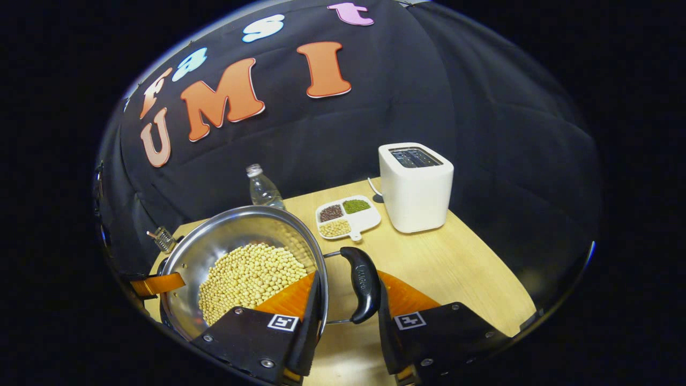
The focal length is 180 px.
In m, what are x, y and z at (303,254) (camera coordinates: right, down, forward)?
(-0.045, 0.073, 0.178)

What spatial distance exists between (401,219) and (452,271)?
0.502 ft

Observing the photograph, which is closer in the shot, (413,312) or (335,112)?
(413,312)

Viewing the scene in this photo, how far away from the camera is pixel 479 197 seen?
1.719 ft

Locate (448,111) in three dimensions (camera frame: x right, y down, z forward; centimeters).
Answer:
(44.0, -40.4, 52.4)

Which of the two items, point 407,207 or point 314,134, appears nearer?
point 407,207

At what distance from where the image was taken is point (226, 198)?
23.44 inches

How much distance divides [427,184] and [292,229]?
220 mm

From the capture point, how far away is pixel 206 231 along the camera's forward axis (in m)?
0.18

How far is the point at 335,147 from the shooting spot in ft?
1.94

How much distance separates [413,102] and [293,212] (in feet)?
2.05

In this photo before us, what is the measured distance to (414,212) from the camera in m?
0.29

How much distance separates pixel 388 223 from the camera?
0.37 metres

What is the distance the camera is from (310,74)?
429 mm

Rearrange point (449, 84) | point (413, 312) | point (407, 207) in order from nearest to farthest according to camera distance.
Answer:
point (413, 312)
point (407, 207)
point (449, 84)

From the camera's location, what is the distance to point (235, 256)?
0.20 meters

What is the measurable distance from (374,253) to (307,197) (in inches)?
12.84

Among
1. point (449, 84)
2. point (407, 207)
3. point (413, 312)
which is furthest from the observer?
point (449, 84)

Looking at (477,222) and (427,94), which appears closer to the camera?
(427,94)

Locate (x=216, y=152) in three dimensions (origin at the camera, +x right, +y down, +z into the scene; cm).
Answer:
(-47.7, -19.2, 49.2)

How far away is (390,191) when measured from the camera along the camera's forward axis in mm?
329

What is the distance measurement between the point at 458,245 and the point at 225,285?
401 mm

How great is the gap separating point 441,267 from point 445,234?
0.297 feet
